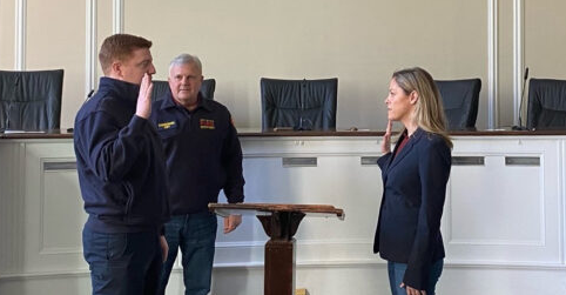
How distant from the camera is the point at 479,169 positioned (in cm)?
471

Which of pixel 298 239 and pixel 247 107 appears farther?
pixel 247 107

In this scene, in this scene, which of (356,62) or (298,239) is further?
(356,62)

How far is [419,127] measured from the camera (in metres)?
3.28

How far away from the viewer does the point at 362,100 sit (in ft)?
23.6

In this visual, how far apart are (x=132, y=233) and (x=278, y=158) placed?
1.60 meters

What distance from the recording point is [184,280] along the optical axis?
15.0 ft

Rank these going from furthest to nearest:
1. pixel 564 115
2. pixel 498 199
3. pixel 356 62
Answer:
1. pixel 356 62
2. pixel 564 115
3. pixel 498 199

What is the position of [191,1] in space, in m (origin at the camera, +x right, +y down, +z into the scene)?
(-0.70, -1.13, 7.18)

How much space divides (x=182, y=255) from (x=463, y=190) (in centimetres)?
149

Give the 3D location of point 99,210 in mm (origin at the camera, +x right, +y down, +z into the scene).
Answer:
(-649, 227, 3340)

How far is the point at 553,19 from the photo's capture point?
22.9ft

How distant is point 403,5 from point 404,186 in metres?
4.08

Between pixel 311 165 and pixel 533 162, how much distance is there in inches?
46.5

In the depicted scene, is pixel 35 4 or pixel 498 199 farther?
pixel 35 4

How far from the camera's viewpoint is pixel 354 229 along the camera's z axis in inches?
189

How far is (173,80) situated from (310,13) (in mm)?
2944

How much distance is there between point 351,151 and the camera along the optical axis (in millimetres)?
4783

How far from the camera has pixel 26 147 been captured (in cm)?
473

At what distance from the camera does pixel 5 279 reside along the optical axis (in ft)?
15.4

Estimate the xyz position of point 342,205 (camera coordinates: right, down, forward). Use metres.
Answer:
(0.32, 0.31, 4.82)

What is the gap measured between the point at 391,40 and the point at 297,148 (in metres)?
2.60

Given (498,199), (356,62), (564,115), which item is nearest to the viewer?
(498,199)
